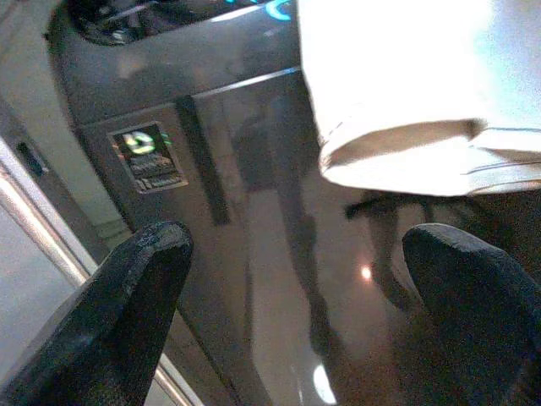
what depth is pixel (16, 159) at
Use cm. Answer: 27.6 centimetres
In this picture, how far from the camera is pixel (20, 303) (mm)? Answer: 265 millimetres
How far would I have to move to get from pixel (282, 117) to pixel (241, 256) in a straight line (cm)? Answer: 15.8 centimetres
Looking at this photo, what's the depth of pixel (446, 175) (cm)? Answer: 23.3 centimetres
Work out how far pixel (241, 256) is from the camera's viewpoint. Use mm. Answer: 370 millimetres
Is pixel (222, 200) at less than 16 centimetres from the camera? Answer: nope
